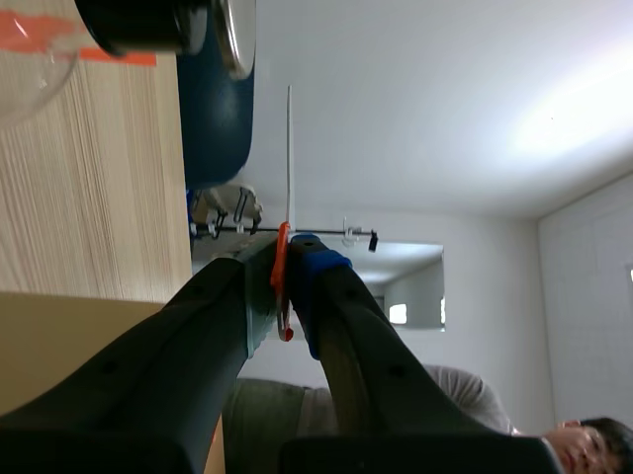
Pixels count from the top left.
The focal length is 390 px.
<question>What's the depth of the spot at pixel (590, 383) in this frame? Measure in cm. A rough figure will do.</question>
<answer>203 centimeters</answer>
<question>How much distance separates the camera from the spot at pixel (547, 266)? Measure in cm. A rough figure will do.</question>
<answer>243 centimeters</answer>
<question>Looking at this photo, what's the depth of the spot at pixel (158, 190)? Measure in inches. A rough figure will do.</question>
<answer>17 inches</answer>
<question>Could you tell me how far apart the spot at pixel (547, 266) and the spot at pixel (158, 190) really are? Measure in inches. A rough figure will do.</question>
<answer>101 inches</answer>
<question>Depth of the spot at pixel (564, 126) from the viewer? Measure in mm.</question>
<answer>1547 millimeters</answer>
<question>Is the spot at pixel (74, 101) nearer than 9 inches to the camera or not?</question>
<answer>nope</answer>
